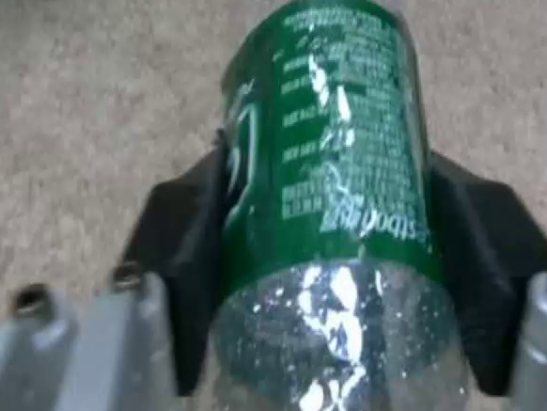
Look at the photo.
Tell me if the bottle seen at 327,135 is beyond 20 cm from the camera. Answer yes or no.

No.

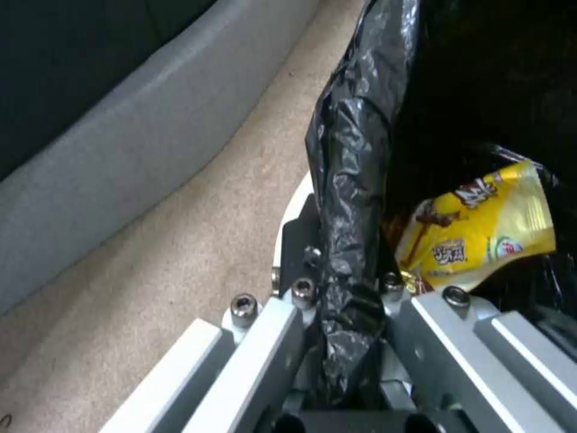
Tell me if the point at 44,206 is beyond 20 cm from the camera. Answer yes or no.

Yes.

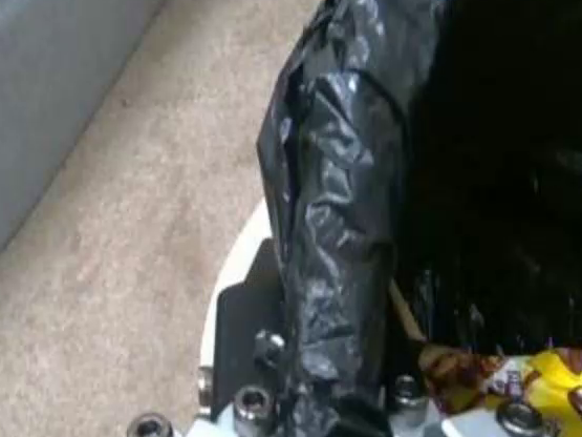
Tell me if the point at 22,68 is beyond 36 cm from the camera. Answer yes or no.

Yes.

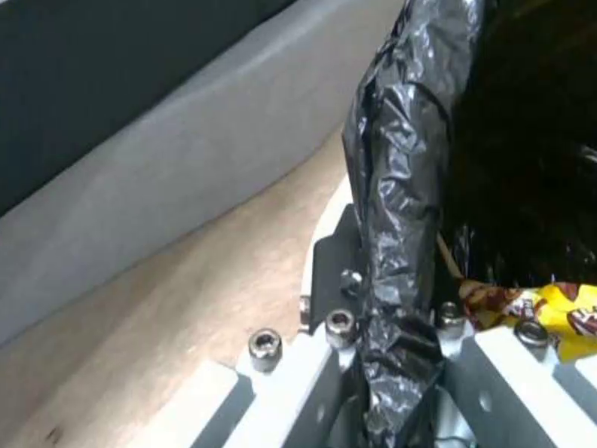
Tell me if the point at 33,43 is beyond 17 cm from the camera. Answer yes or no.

Yes.

